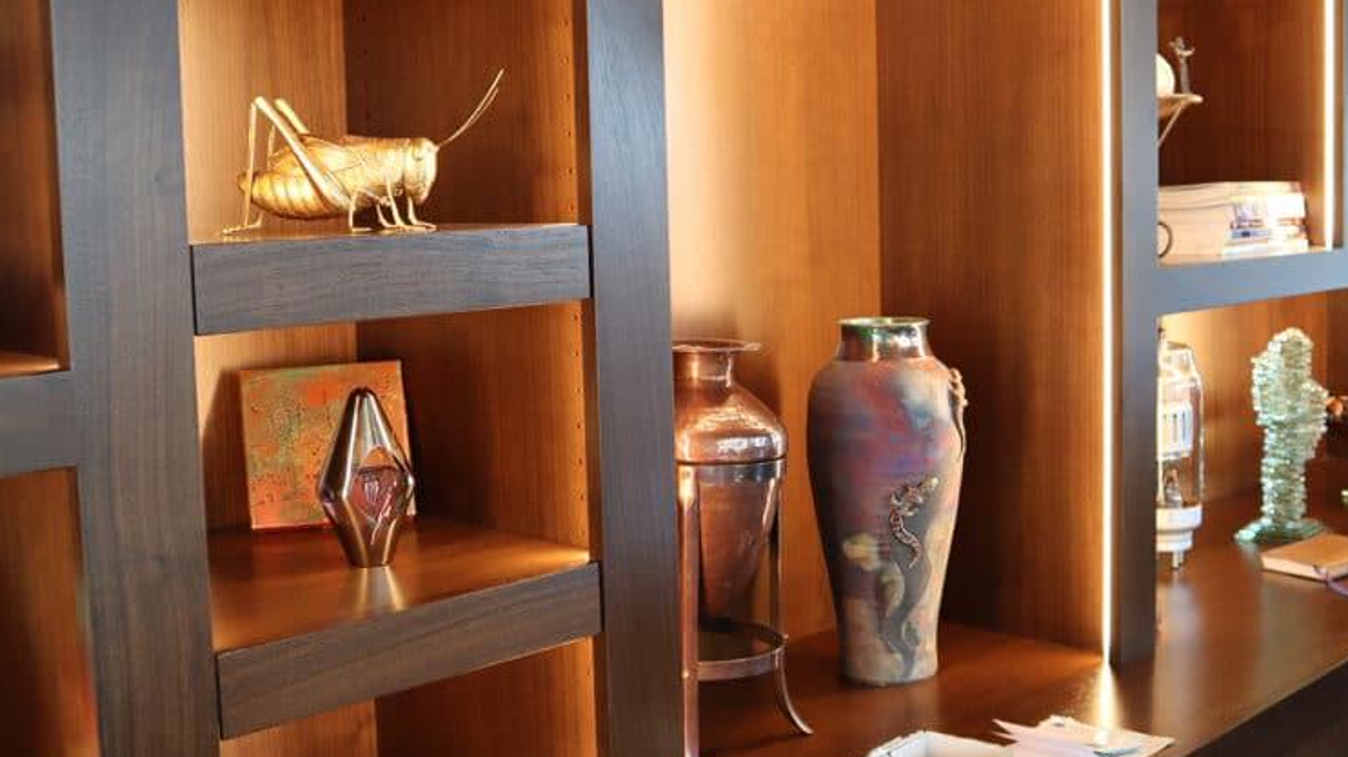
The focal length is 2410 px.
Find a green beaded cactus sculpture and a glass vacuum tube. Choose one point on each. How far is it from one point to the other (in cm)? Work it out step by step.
Green beaded cactus sculpture: pixel (1287, 436), depth: about 393.7 cm
Glass vacuum tube: pixel (1178, 447), depth: about 370.3 cm
Gap across the image: about 22.4 cm
Depth gap = 393.7 - 370.3 = 23.4 cm
Straight-line distance = sqrt(gap across the image^2 + depth gap^2) = sqrt(22.4^2 + 23.4^2) = 32.4 cm
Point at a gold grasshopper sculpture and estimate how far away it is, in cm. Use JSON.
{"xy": [338, 171], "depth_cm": 226.5}
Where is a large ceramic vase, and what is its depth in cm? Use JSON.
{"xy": [887, 491], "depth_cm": 296.5}
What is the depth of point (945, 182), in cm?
325.1
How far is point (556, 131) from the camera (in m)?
2.388
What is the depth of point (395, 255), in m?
2.202
